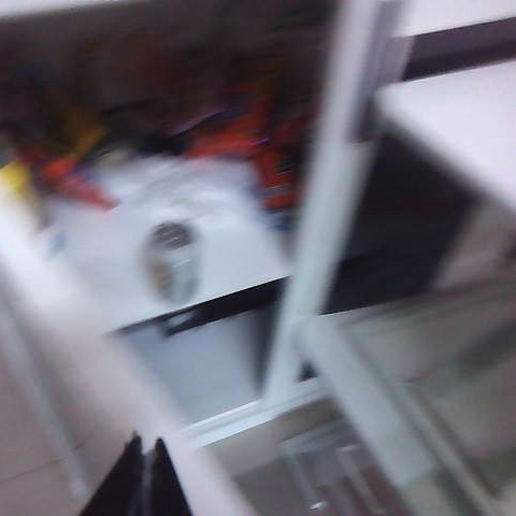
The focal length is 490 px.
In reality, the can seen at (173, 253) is 6.5 cm wide.
